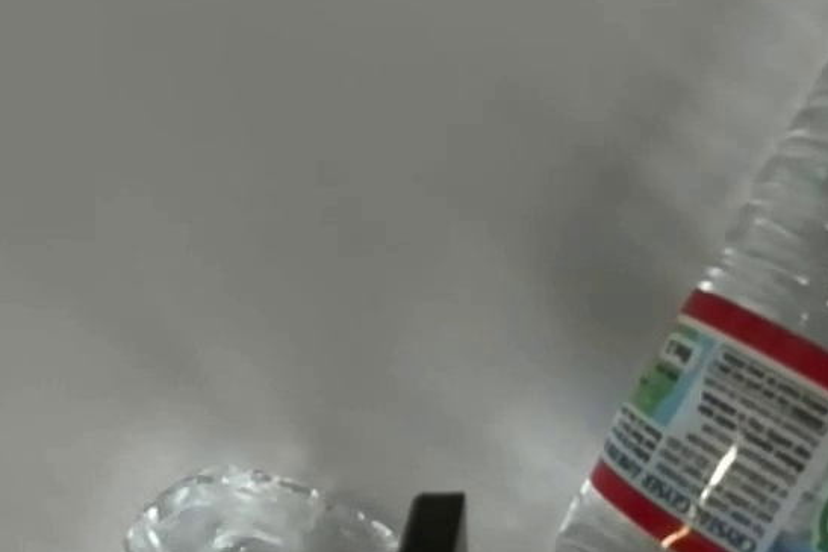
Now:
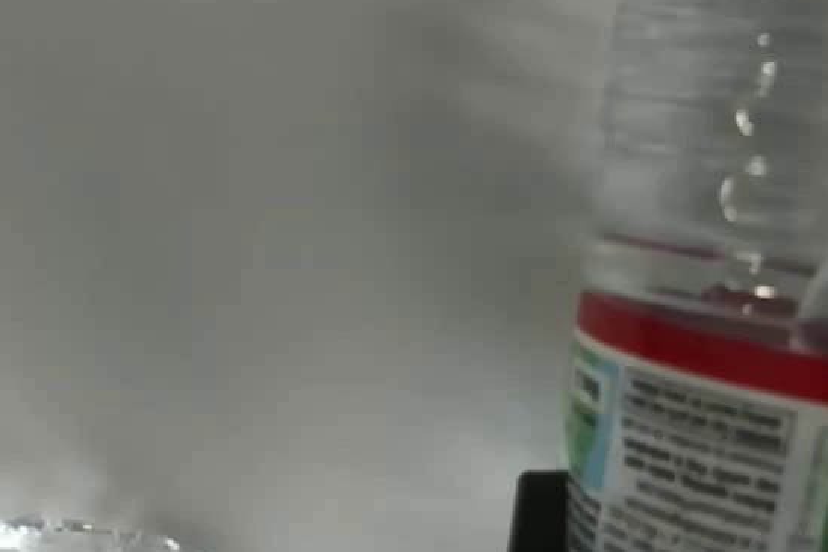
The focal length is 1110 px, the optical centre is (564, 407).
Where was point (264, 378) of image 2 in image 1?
[441, 400]
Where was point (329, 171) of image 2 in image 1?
[518, 252]
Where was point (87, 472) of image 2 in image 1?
[291, 454]
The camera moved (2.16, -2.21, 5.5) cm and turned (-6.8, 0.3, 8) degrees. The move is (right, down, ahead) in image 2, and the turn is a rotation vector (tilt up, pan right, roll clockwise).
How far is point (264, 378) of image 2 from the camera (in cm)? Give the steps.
In image 1: (441, 400)
Lens distortion: small
With the camera's turn undone = (441, 400) rotated by (6.8, -0.3, -8) degrees = (425, 286)
Parallax in x = 425 - 264 = 161 px
Pixels from centre = 425 - 564 = -139 px
Depth = (focal length · move right - pixels from centre · move ahead) / parallax = (1110 · 2.16 - (-139) · 5.5) / 161 = (2397.6 - (-764.5)) / 161 = 3162.1 / 161 = 19.6 cm
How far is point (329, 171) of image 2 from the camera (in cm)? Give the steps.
In image 1: (518, 252)
Lens distortion: small
With the camera's turn undone = (518, 252) rotated by (6.8, -0.3, -8) degrees = (480, 124)
Parallax in x = 480 - 329 = 151 px
Pixels from centre = 480 - 564 = -84 px
Depth = (focal length · move right - pixels from centre · move ahead) / parallax = (1110 · 2.16 - (-84) · 5.5) / 151 = (2397.6 - (-462)) / 151 = 2859.6 / 151 = 18.9 cm
